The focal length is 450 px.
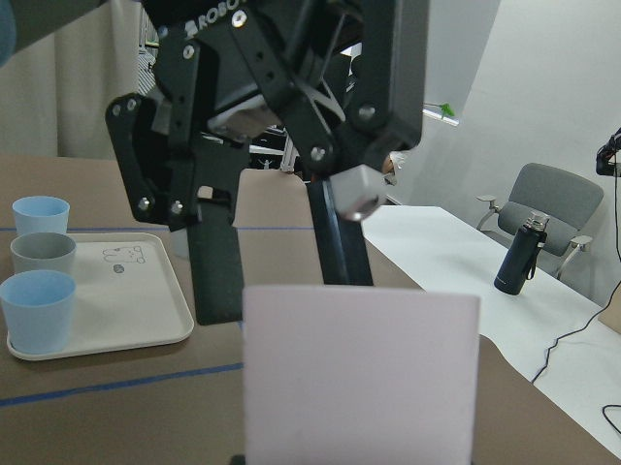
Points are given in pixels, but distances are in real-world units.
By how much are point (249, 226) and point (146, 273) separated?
30.1cm

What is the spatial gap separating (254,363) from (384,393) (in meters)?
0.032

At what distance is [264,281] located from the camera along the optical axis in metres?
0.796

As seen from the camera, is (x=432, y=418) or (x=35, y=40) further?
(x=35, y=40)

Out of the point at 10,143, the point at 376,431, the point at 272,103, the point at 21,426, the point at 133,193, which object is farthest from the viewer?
the point at 10,143

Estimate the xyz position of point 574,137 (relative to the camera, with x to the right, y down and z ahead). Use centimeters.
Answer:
(146.9, -52.5, 249.9)

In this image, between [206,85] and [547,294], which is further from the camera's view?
[547,294]

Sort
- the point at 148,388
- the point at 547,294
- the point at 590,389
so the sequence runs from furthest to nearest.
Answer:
the point at 547,294
the point at 590,389
the point at 148,388

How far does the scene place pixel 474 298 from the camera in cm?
10.8

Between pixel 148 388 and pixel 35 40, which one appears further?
pixel 148 388

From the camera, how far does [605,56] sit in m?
2.352

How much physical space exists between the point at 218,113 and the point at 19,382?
1.560ft

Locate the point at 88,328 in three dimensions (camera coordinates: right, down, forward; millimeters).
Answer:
(-294, 130, 592)

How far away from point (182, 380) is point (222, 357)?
2.54 inches

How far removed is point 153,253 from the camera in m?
0.797

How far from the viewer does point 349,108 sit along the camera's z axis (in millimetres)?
144

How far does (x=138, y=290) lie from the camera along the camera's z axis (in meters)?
0.691

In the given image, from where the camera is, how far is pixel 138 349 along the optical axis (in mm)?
580

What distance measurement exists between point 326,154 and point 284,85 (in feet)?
0.099

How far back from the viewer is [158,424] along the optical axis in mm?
484

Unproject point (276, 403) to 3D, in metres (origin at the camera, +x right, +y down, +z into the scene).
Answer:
(-0.009, 0.041, 0.107)

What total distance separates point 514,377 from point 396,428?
0.693 meters

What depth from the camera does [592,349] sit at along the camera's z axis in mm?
1046
